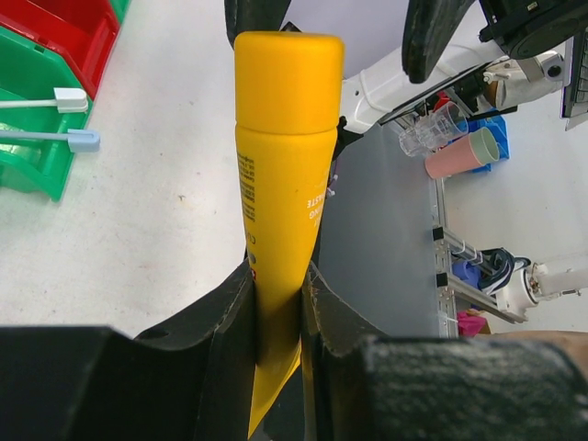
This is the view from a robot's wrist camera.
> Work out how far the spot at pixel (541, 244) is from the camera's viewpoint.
The depth is 202.7cm.
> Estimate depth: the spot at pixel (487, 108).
It's roughly 150.9cm from the lens.
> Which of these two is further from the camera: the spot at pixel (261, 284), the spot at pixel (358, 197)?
The spot at pixel (358, 197) is further away.
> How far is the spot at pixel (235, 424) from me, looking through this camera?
The depth is 8.2cm.
